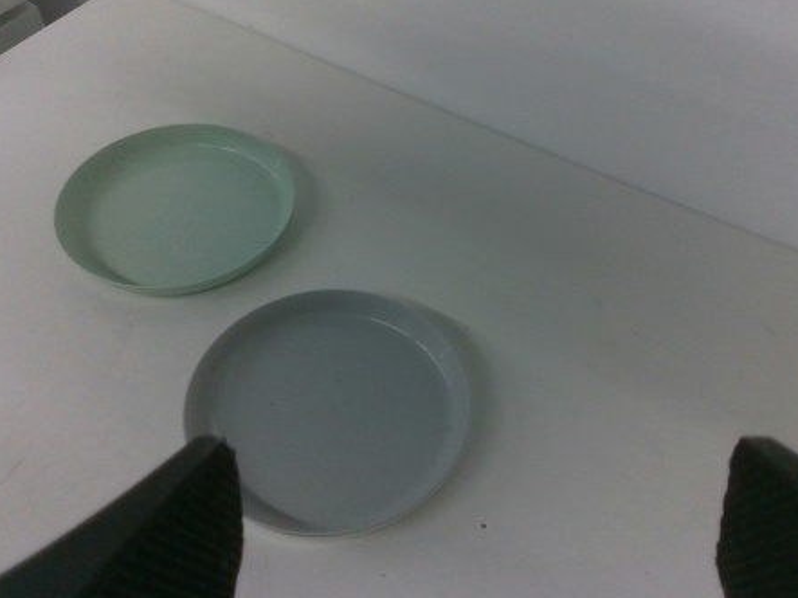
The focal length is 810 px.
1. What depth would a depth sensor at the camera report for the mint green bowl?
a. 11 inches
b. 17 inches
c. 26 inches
c
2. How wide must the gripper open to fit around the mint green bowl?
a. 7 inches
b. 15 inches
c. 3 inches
a
